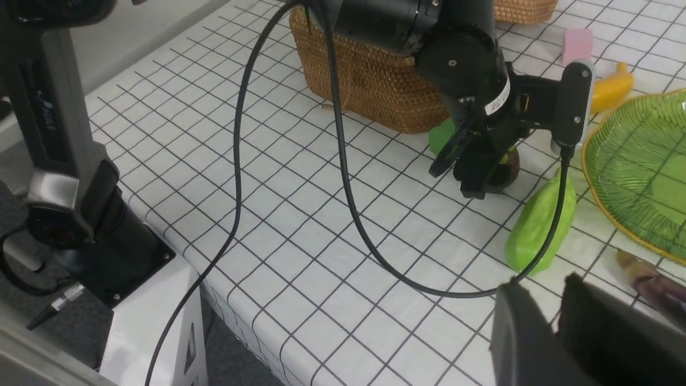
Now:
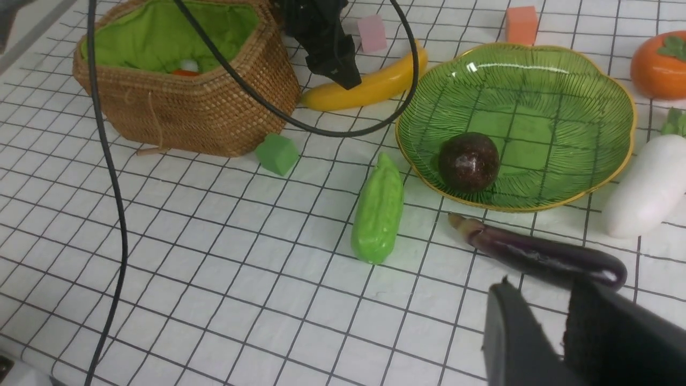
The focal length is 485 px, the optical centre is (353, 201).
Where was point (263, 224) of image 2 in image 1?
[418, 203]
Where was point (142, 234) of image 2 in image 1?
[307, 179]
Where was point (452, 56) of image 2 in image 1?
[660, 89]
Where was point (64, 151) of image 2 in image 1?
[256, 88]
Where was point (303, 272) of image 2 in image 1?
[446, 259]
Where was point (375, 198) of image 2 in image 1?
[544, 210]
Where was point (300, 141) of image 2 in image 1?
hidden
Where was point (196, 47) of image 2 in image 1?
hidden
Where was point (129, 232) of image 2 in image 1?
[297, 175]
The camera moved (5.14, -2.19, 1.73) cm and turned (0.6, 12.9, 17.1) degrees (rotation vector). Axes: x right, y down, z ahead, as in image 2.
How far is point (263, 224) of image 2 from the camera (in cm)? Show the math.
Same point in image 1: (418, 203)
Lens distortion: small
With the camera's turn undone = (418, 203) rotated by (-0.6, -12.9, -17.1) degrees = (308, 205)
Parallax in x = 308 - 263 = 45 px
Pixels from centre = 308 - 353 = -45 px
Depth = (focal length · move right - pixels from centre · move ahead) / parallax = (485 · 5.14 - (-45) · 1.73) / 45 = (2492.9 - (-77.85)) / 45 = 2570.75 / 45 = 57.1 cm
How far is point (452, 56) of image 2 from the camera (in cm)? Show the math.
Same point in image 1: (660, 89)
Lens distortion: small
With the camera's turn undone = (660, 89) rotated by (-0.6, -12.9, -17.1) degrees = (486, 43)
Parallax in x = 486 - 452 = 34 px
Pixels from centre = 486 - 353 = 133 px
Depth = (focal length · move right - pixels from centre · move ahead) / parallax = (485 · 5.14 - 133 · 1.73) / 34 = (2492.9 - 230.09) / 34 = 2262.81 / 34 = 66.6 cm
